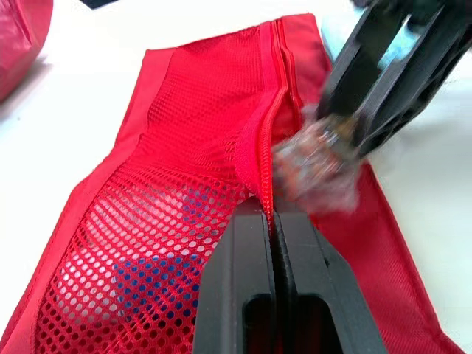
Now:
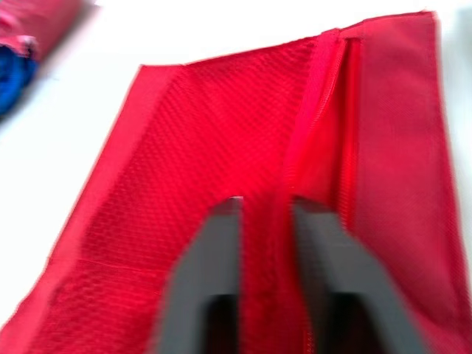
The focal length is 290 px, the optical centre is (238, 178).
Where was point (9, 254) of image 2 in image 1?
[12, 216]
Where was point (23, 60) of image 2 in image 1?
out of view
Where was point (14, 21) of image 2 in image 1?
out of view
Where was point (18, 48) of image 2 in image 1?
out of view
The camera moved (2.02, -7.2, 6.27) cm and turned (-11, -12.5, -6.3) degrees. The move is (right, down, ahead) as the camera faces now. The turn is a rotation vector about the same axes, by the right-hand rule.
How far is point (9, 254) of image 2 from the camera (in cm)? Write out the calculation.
In image 1: (12, 216)
Lens distortion: too large to triangulate
Depth ~ 15.9 cm
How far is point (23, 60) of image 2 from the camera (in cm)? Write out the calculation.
In image 1: out of view, so can't triangulate
Depth ~ 25.4 cm
